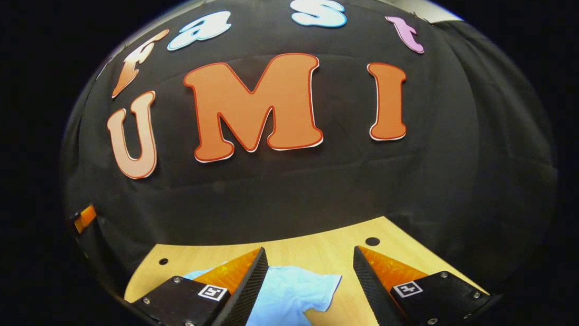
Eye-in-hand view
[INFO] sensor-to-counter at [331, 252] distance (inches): 17.4
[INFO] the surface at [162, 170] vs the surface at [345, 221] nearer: surface at [162, 170]
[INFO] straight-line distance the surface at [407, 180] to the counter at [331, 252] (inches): 16.8
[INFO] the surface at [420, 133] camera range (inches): 18.9
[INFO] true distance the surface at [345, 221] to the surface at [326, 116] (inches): 16.7
